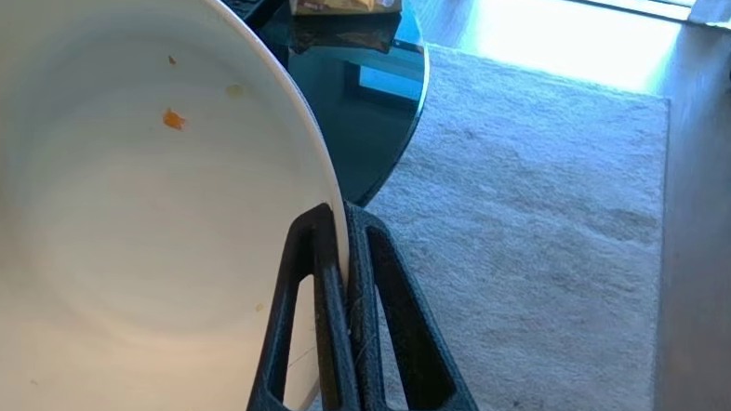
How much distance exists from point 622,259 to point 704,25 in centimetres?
96.0

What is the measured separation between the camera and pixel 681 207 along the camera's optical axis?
4.053 ft

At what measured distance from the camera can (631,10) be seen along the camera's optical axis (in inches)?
69.42

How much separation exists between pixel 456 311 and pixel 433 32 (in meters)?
0.880

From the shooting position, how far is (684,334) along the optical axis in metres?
1.023

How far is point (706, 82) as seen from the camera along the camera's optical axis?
1556 millimetres

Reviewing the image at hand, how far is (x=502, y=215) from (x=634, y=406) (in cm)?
39.9

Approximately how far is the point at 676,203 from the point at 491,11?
751 millimetres

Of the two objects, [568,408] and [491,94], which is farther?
[491,94]

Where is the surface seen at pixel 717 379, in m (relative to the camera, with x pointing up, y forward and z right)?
(-0.272, 0.974, 0.540)

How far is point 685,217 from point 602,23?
0.701 meters

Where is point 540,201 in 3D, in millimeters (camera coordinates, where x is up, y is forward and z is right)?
(5, 1197, 330)

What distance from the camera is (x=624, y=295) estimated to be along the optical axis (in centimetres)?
105.7

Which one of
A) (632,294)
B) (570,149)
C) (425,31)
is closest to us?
(632,294)

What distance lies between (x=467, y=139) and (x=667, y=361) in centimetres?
56.8

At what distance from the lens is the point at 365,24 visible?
0.747 m

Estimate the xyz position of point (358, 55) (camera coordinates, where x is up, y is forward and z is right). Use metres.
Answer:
(0.169, 0.694, -0.011)

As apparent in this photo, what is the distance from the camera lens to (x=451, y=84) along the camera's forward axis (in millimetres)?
1451

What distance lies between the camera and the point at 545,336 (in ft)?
3.204

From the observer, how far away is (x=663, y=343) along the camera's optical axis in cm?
100.3

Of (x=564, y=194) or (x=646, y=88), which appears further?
(x=646, y=88)

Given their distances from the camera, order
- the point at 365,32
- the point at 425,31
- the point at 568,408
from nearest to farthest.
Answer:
1. the point at 365,32
2. the point at 568,408
3. the point at 425,31

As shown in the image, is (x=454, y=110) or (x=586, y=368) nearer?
(x=586, y=368)
